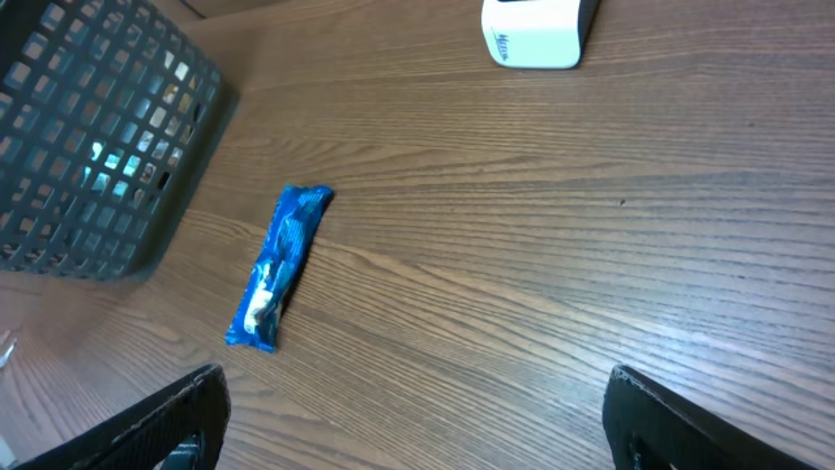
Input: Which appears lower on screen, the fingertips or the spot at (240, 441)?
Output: the spot at (240, 441)
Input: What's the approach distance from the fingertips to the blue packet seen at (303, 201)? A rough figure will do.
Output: 37 centimetres
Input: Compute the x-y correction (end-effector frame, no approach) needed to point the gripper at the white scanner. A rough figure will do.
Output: right: 10 centimetres / up: 8 centimetres
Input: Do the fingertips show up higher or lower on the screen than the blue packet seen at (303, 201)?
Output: lower
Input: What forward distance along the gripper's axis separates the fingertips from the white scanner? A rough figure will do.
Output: 33 centimetres
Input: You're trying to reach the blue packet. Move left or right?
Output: left
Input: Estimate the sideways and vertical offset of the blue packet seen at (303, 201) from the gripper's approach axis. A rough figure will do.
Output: left: 13 centimetres / down: 9 centimetres
